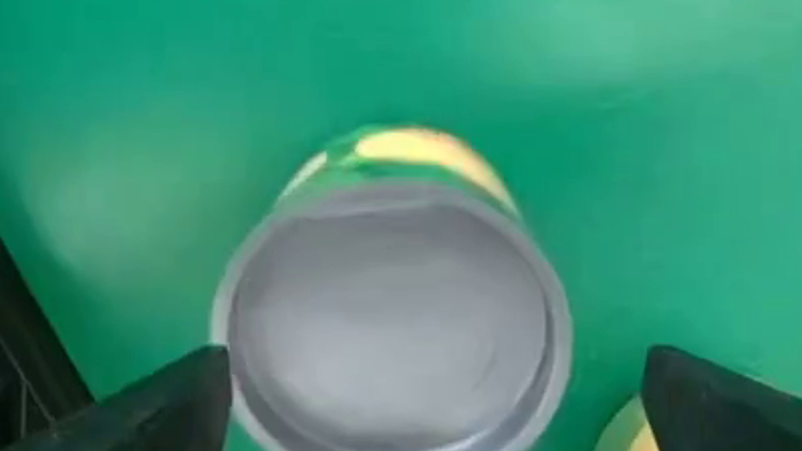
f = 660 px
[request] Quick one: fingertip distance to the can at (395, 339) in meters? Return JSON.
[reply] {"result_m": 0.017}
